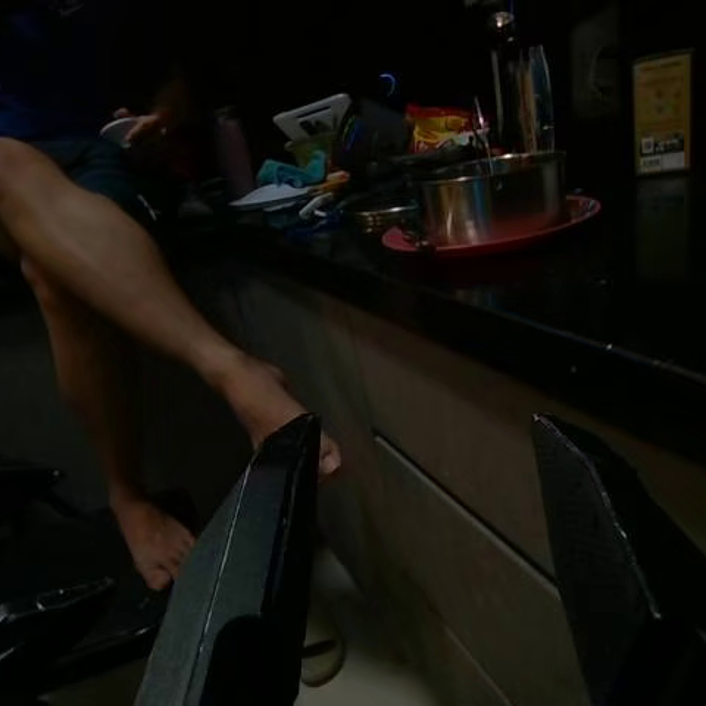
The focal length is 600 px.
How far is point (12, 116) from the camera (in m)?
1.051
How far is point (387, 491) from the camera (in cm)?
82.0
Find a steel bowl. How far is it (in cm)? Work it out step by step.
Position in the image: (500, 197)
Edge pixels: (423, 211), (563, 187)
Apparent size = √((563 - 423)² + (211 - 187)²) = 142 px
Real size ≈ 13.0 cm
Distance from the camera = focal length · real size / apparent size = 600 · 13.0 / 142 = 54.9 cm
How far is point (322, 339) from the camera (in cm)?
86.8
